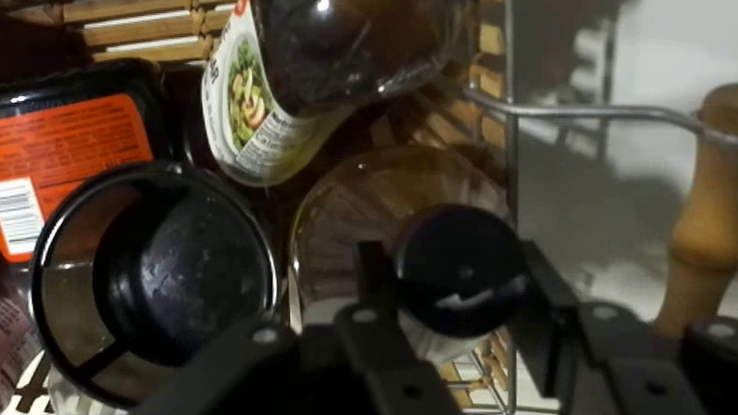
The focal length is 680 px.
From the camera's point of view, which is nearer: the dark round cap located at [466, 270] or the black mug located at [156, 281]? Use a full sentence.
Measured from the camera, the closer of the dark round cap located at [466, 270] and the black mug located at [156, 281] is the dark round cap.
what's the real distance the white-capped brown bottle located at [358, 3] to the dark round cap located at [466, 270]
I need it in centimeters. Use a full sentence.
The estimated distance from the dark round cap located at [466, 270] to the white-capped brown bottle located at [358, 3] is 7.2 cm.
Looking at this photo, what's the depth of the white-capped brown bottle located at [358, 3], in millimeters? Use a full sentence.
Along the camera's viewing axis, the white-capped brown bottle located at [358, 3] is 172 mm out.
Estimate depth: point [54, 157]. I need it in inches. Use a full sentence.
From where the picture was taken, point [54, 157] is about 10.2 in away.
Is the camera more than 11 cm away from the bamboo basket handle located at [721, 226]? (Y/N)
Y
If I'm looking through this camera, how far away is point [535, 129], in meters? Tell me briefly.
In camera coordinates, point [535, 129] has a depth of 0.338 m.
